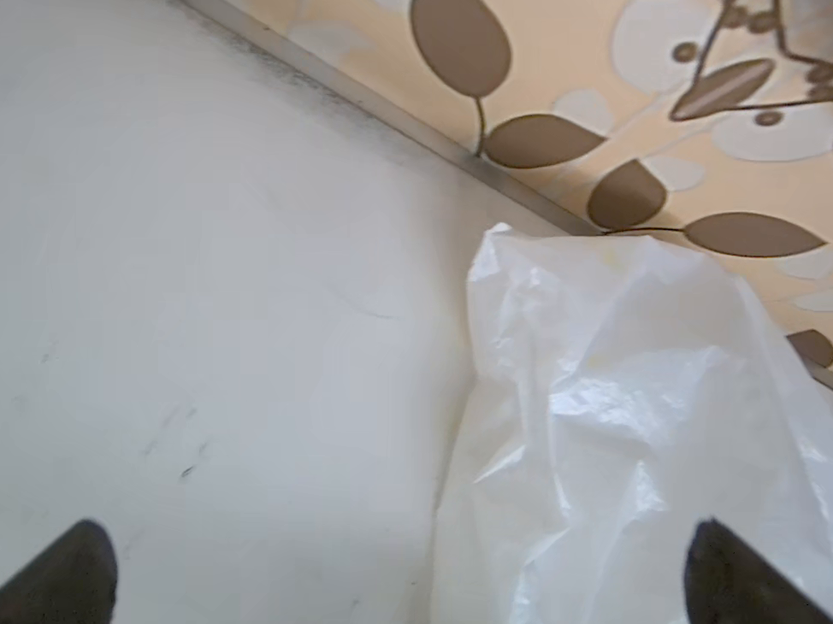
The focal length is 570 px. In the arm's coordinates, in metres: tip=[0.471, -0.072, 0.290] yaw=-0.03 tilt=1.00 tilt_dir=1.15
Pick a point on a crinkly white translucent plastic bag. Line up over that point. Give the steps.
Crinkly white translucent plastic bag: at (646, 417)
Where the gripper would land: (136, 524)
Offset right in the picture: about 0.257 m
Offset up in the picture: about 0.051 m
Picture right, in the arm's axes = (cos(yaw), sin(yaw)) = (cos(-0.03), sin(-0.03)) = (1.000, -0.030)
Picture up, in the arm's axes = (-sin(yaw), cos(yaw)) = (0.030, 1.000)
Move = offset right * picture right + offset up * picture up = 0.257 * (1.000, -0.030) + 0.051 * (0.030, 1.000) = (0.259, 0.043) m
New position = tip + move = (0.471, -0.072) + (0.259, 0.043) = (0.730, -0.029) m
Length of the move = sqrt(0.259^2 + 0.043^2) = 0.263 m
Already lined up (within 0.02 m)? 0.263 >= 0.02, so no
